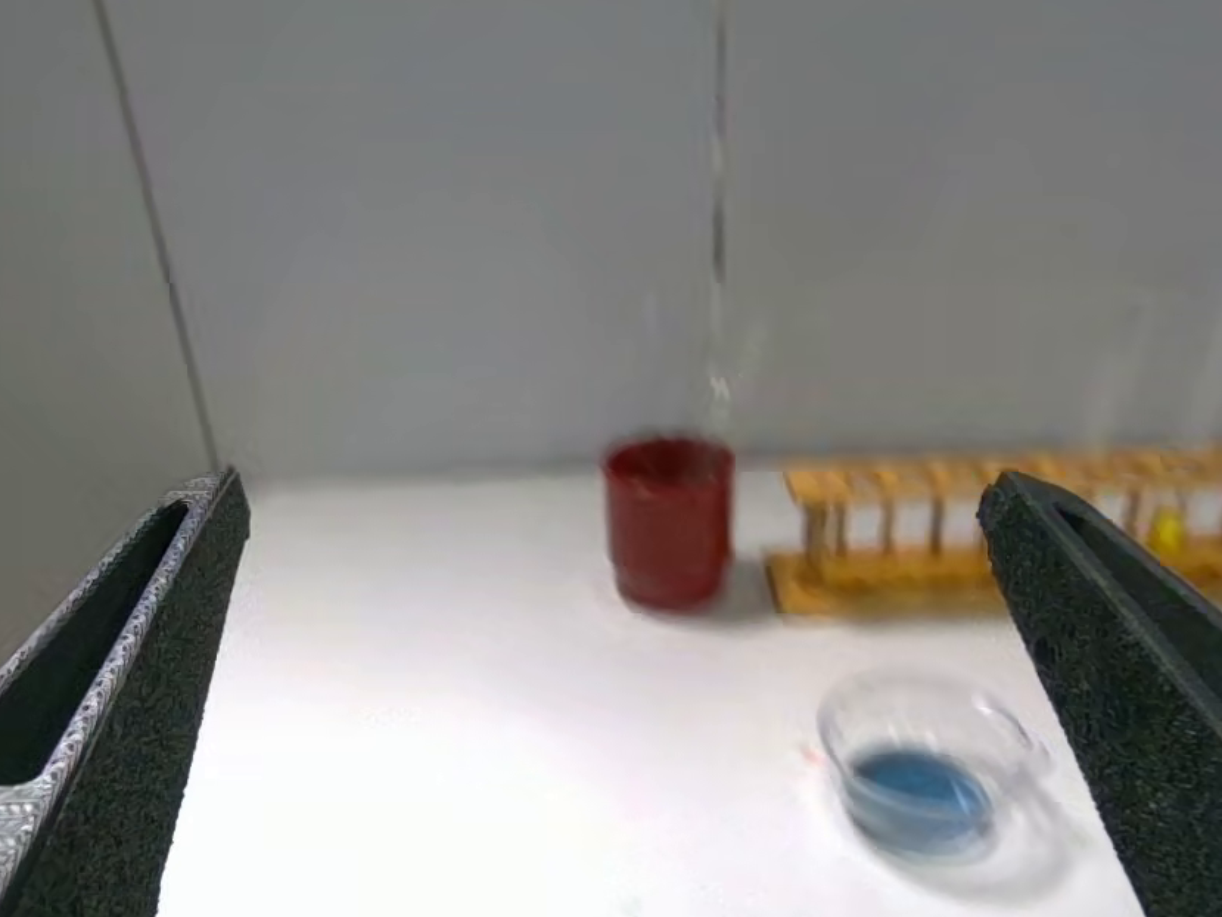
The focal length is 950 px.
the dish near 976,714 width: 97 mm
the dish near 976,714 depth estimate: 467 mm
